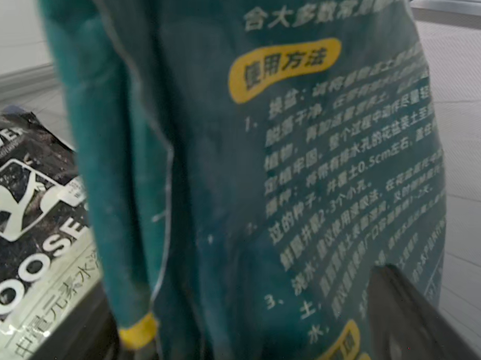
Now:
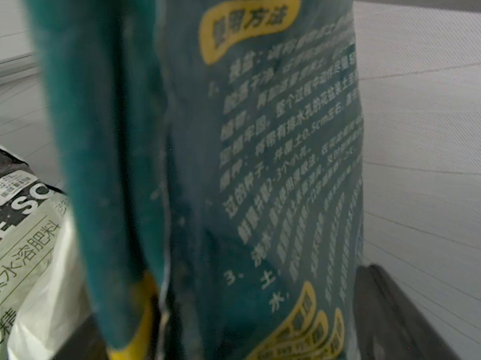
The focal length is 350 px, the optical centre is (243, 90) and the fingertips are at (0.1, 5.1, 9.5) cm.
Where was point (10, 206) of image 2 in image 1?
[82, 207]
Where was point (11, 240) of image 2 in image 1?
[85, 242]
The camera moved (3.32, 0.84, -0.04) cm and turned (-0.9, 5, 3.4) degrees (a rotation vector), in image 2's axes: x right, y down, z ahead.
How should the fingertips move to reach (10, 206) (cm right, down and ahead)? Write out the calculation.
Same point in image 1: (82, 207)
Lens distortion: small
Without the rotation = (82, 207) rotated by (0.9, -5, -3.4) degrees = (52, 217)
Shift in x = 52 - 10 = 42 px
Pixels from centre = 52 - 243 = -191 px
Depth = (focal length * move right - pixels from centre * move ahead) / shift = (350 * 3.32 - (-191) * (-0.04)) / 42 = (1162 - 7.64) / 42 = 1154.36 / 42 = 27.5 cm
Right of the camera: about -18.5 cm
Down from the camera: about 8.5 cm
From the fingertips = (right, down, depth) - fingertips = (-18.5, 8.5, 27.5) - (0.1, 5.1, 9.5) = (-18.6, 3.4, 18.0) cm
Is that point where the fingertips would close? no
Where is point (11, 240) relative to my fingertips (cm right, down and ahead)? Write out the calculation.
Same point in image 1: (85, 242)
Lens distortion: small
Without the rotation = (85, 242) rotated by (0.9, -5, -3.4) degrees = (58, 252)
Shift in x = 58 - 11 = 47 px
Pixels from centre = 58 - 243 = -185 px
Depth = (focal length * move right - pixels from centre * move ahead) / shift = (350 * 3.32 - (-185) * (-0.04)) / 47 = (1162 - 7.4) / 47 = 1154.6 / 47 = 24.6 cm
Right of the camera: about -16.4 cm
Down from the camera: about 9.9 cm
From the fingertips = (right, down, depth) - fingertips = (-16.4, 9.9, 24.6) - (0.1, 5.1, 9.5) = (-16.5, 4.8, 15.1) cm
Is that point where the fingertips would close? no
